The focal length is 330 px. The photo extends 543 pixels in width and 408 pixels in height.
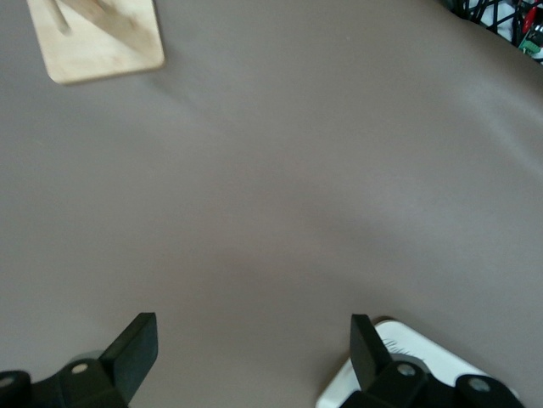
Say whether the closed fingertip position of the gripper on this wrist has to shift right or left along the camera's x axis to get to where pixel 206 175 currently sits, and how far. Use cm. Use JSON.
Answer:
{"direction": "left", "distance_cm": 9.1}

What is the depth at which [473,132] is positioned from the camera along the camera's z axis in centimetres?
49.1

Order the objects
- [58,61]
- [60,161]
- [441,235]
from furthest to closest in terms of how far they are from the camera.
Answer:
[441,235], [60,161], [58,61]

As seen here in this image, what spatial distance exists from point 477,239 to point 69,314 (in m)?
0.67

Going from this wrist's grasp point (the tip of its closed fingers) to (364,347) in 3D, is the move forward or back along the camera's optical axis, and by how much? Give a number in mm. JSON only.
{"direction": "back", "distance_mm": 38}

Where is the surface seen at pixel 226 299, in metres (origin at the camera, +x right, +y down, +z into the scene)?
(-0.077, 0.148, 0.529)

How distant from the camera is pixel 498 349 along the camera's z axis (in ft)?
1.84

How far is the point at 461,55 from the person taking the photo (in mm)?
470

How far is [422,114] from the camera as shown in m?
0.48

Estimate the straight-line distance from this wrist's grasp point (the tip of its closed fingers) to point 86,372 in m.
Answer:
0.08

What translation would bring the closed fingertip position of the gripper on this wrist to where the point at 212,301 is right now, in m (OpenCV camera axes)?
(-0.089, 0.088, 0.365)

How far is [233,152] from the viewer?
486 millimetres

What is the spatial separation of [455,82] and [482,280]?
0.32m

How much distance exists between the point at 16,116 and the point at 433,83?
60.3cm

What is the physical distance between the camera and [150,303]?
20.71 inches

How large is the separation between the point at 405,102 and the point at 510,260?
1.024 ft

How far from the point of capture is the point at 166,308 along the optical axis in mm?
529

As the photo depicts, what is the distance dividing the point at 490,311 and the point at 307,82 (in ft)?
1.57

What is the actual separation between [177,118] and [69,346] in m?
0.41

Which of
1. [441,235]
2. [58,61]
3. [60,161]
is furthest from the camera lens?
[441,235]

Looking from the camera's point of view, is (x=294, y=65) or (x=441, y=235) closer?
(x=294, y=65)

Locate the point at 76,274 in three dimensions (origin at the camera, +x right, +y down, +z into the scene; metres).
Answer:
(-0.311, 0.106, 0.513)

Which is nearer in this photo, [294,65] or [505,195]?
[294,65]

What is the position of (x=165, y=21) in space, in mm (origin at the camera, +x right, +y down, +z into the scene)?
(-150, -256, 450)

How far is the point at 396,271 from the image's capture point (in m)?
0.53

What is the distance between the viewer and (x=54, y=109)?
1.532 feet
